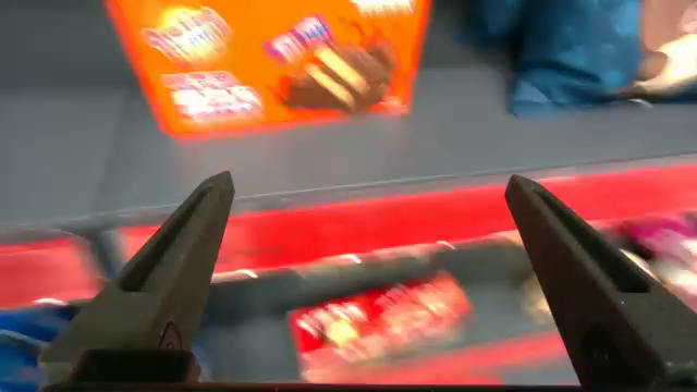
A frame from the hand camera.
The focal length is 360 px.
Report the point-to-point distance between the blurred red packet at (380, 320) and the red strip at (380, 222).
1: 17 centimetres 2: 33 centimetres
2: 33 centimetres
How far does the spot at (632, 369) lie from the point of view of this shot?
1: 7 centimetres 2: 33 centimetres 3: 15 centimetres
1: 7 centimetres
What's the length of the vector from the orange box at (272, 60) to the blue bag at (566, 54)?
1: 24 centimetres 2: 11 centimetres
1: 24 centimetres
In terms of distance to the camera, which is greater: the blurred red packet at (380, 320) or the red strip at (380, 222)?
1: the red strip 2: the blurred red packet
2: the blurred red packet
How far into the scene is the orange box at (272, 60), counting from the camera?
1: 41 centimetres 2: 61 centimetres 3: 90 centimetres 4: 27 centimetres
4: 27 centimetres
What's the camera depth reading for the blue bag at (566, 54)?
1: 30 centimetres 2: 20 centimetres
1: 30 centimetres
